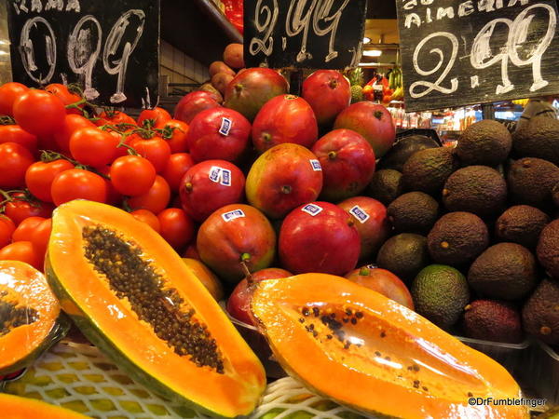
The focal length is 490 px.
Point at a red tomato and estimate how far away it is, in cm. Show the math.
Position in the image: (78, 186)
Edges: (50, 187), (106, 186)
Apparent size = √((106 − 50)² + (187 − 186)²) = 56 px
True size ≈ 6.8 cm
Distance = focal length × true size / apparent size = 490 × 6.8 / 56 = 59.5 cm
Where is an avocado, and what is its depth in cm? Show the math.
Position in the image: (503, 272)
Edges: (468, 277), (535, 266)
Apparent size = √((535 − 468)² + (277 − 266)²) = 68 px
True size ≈ 8.0 cm
Distance = focal length × true size / apparent size = 490 × 8.0 / 68 = 57.6 cm
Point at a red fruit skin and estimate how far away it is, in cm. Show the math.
Position in the image: (319, 240)
Edges: (279, 238), (360, 243)
Apparent size = √((360 − 279)² + (243 − 238)²) = 81 px
True size ≈ 10.0 cm
Distance = focal length × true size / apparent size = 490 × 10.0 / 81 = 60.5 cm
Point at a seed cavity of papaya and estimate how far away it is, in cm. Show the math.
Position in the image: (151, 296)
Edges: (86, 227), (224, 372)
Apparent size = √((224 − 86)² + (372 − 227)²) = 200 px
True size ≈ 19.4 cm
Distance = focal length × true size / apparent size = 490 × 19.4 / 200 = 47.5 cm
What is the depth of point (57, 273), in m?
0.443
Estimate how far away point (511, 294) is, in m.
0.587
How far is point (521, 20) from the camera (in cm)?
79.6
